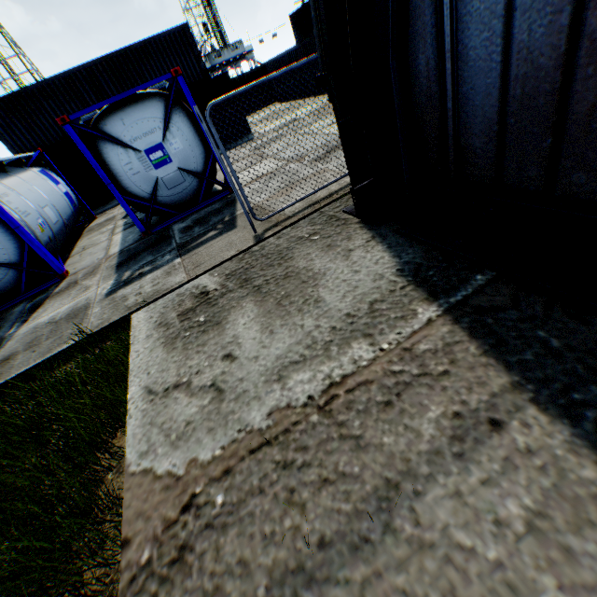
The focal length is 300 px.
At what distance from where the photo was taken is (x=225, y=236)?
6262 mm

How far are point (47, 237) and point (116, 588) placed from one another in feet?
30.4

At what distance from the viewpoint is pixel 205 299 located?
3.51 metres

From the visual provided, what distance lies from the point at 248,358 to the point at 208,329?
0.74 meters

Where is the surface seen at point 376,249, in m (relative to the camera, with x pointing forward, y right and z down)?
(3.09, 0.81, -0.51)

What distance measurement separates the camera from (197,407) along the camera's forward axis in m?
2.30

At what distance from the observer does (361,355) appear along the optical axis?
214 cm

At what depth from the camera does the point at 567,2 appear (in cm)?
149

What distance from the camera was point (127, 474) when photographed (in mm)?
2061

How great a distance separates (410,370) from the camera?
75.6 inches

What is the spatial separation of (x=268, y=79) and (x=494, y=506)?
576cm

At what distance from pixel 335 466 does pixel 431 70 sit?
2.88m

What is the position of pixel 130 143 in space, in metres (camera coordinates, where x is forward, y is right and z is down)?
(7.36, -4.15, -3.83)

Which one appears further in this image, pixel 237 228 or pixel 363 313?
pixel 237 228

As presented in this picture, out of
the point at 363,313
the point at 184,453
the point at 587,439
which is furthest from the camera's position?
the point at 363,313

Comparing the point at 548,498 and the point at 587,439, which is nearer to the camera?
the point at 548,498

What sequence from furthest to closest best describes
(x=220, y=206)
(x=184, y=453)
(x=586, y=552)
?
(x=220, y=206), (x=184, y=453), (x=586, y=552)

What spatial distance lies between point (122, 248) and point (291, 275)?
274 inches

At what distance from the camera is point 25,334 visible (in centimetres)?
595

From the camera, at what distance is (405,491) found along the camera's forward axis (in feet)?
4.75

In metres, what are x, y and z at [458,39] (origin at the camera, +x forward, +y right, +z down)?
(2.02, 1.08, -1.75)

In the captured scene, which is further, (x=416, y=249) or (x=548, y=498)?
(x=416, y=249)

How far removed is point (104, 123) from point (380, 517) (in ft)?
30.2
